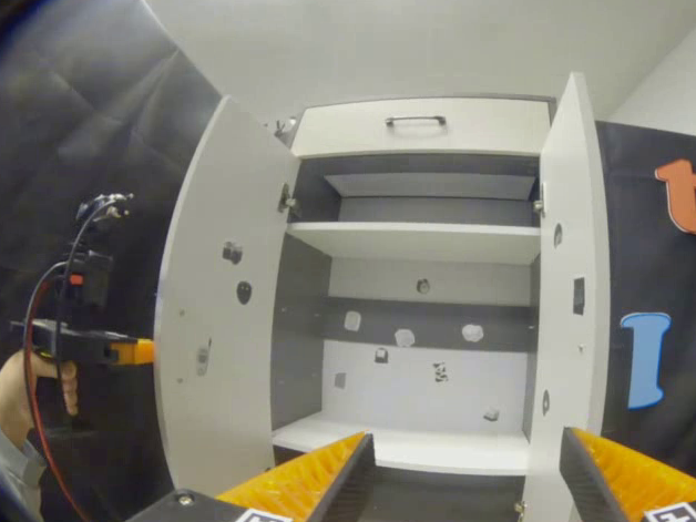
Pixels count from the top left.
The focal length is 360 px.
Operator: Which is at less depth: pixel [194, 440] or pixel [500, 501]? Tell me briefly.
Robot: Pixel [194, 440] is nearer.
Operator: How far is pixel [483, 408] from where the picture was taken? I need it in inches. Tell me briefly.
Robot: Around 28.7 inches.
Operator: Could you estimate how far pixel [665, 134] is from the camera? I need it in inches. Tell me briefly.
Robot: 28.4 inches, roughly.
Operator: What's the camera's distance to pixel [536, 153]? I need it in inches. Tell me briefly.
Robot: The depth is 20.6 inches.
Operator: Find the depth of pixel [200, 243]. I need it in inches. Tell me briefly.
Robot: It's 17.6 inches away.
